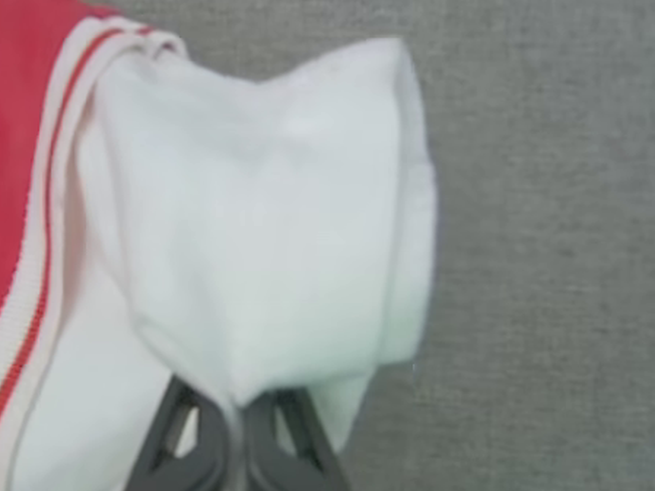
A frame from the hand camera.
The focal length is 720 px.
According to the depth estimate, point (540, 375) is 7.1 inches from the camera.
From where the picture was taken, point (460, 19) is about 8.5 inches away.
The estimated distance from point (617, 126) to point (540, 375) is 2.8 inches.
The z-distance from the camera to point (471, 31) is 8.4 inches.
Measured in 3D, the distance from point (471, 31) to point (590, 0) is 1.3 inches.
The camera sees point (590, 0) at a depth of 8.6 inches.
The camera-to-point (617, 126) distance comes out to 8.0 inches.
